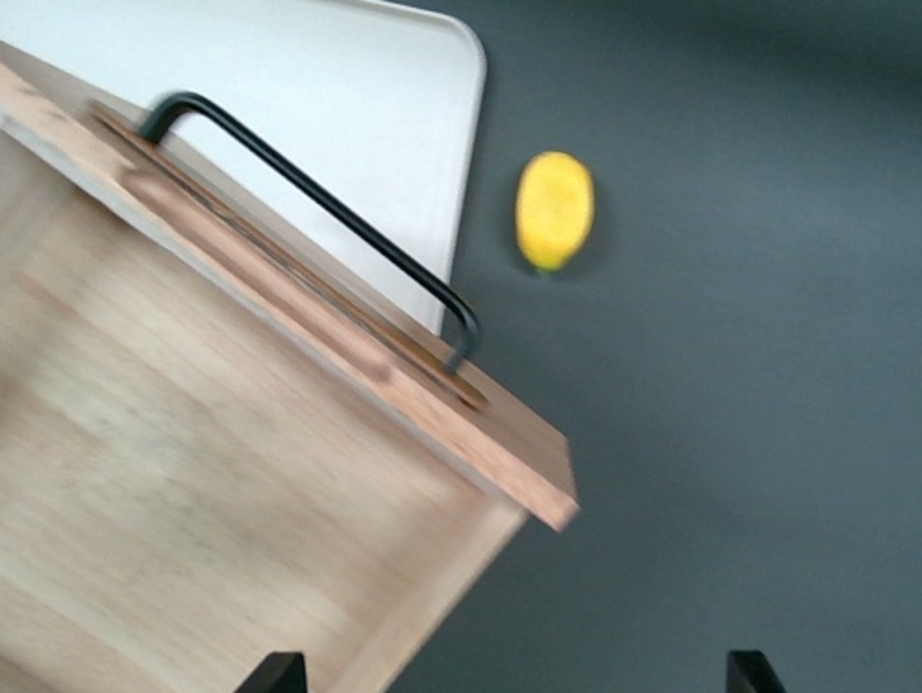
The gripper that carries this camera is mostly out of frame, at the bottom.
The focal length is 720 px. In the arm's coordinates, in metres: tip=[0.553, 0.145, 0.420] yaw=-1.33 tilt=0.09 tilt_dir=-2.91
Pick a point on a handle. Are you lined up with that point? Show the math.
Handle: pixel (186, 102)
Going straight down, the gripper lands at: (545, 368)
Gap right in the picture ≈ -0.146 m
Gap up in the picture ≈ 0.155 m
Picture right, in the arm's axes = (cos(yaw), sin(yaw)) = (cos(-1.33), sin(-1.33)) = (0.238, -0.971)
Picture up, in the arm's axes = (-sin(yaw), cos(yaw)) = (0.971, 0.238)
Move = gap right × picture right + gap up × picture up = -0.146 × (0.238, -0.971) + 0.155 × (0.971, 0.238) = (0.116, 0.179) m
Target = tip + move = (0.553, 0.145) + (0.116, 0.179) = (0.669, 0.324) m
Distance to move = √(0.116² + 0.179²) = 0.213 m
Lined up (within 0.02 m)? 0.213 ≥ 0.02, so no
